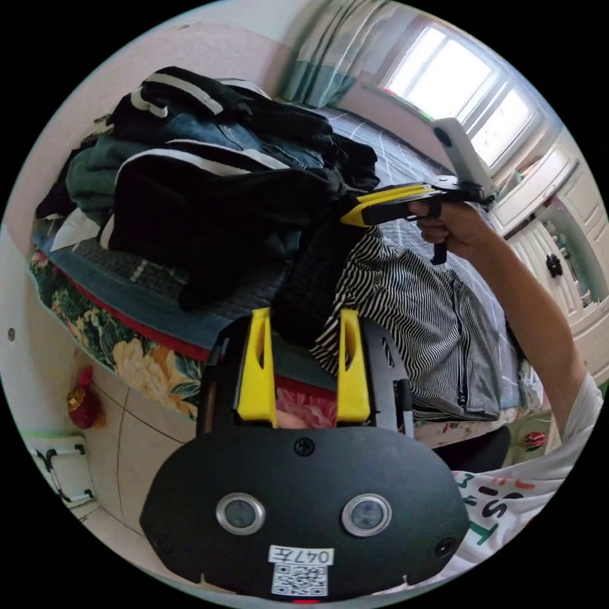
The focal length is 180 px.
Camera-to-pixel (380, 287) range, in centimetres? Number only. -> 25.2
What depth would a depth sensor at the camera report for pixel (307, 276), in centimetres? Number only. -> 17.5
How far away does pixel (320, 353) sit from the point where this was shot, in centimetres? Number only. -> 18.1
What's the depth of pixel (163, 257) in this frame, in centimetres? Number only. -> 12.2
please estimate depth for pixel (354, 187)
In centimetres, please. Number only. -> 34.5
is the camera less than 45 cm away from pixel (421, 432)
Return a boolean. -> true
